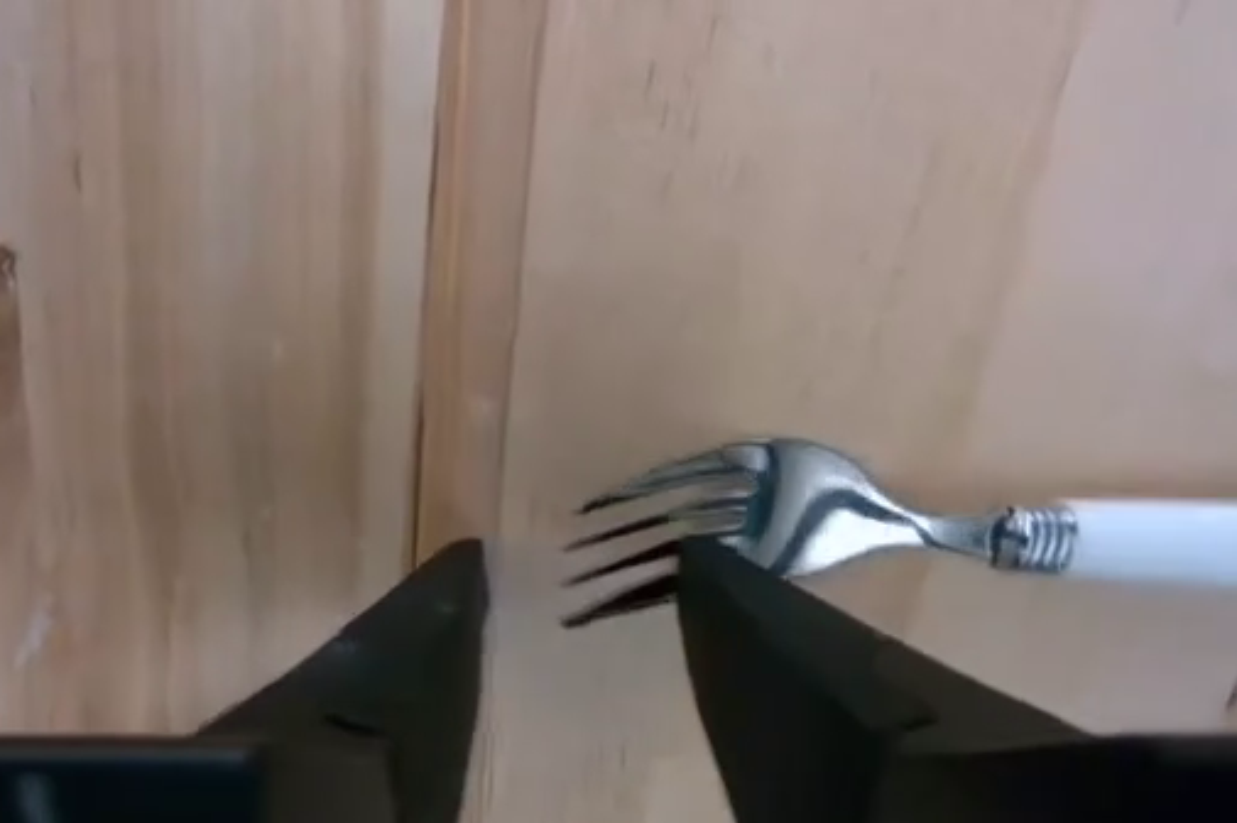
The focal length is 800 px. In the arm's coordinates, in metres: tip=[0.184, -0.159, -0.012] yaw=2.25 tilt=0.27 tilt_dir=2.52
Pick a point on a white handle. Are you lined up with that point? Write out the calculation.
White handle: at (1186, 544)
Going straight down, the gripper lands at: (588, 572)
Gap right in the picture ~ 0.099 m
Gap up in the picture ~ -0.004 m
Picture right, in the arm's axes = (cos(yaw), sin(yaw)) = (cos(2.25), sin(2.25)) = (-0.628, 0.778)
Picture up, in the arm's axes = (-sin(yaw), cos(yaw)) = (-0.778, -0.628)
Move = gap right * picture right + gap up * picture up = 0.099 * (-0.628, 0.778) + (-0.004) * (-0.778, -0.628) = (-0.059, 0.080) m
Goal = tip + move = (0.184, -0.159) + (-0.059, 0.080) = (0.125, -0.079) m
Length of the move = sqrt((-0.059)**2 + 0.080**2) = 0.099 m
Lined up (within 0.02 m)? 0.099 >= 0.02, so no
